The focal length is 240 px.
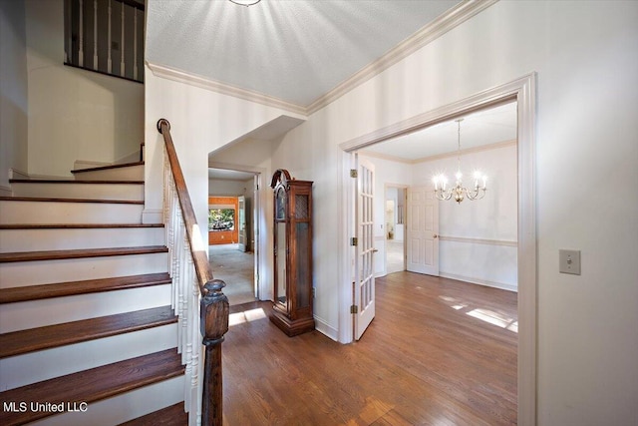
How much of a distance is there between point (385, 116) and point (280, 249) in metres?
2.19

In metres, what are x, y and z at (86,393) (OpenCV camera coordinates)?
(-1.06, 0.82, 1.09)

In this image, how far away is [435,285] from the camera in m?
4.76

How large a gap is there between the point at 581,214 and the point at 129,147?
4.25m

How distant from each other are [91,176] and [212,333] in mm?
2863

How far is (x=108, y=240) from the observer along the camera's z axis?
183 cm

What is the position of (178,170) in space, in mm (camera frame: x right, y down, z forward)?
(-929, -284, 1594)

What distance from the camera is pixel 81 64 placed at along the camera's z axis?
2865mm

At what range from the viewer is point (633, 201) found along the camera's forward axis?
1.05 m

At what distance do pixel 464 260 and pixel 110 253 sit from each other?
227 inches

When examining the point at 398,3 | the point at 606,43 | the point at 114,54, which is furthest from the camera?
the point at 114,54

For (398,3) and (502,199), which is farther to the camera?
(502,199)

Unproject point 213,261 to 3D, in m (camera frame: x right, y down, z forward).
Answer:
(-3.24, 1.51, 7.41)

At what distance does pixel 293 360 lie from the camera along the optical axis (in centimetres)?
230

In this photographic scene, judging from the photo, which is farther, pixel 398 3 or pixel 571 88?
pixel 398 3

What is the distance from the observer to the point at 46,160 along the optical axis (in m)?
2.59

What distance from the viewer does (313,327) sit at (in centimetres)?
295

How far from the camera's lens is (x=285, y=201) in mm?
2943

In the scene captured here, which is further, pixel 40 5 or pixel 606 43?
pixel 40 5

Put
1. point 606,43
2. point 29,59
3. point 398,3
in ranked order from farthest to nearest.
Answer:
point 29,59
point 398,3
point 606,43

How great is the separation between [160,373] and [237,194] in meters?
8.88

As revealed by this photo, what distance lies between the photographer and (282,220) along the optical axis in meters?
3.07

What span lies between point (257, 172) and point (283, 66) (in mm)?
1919
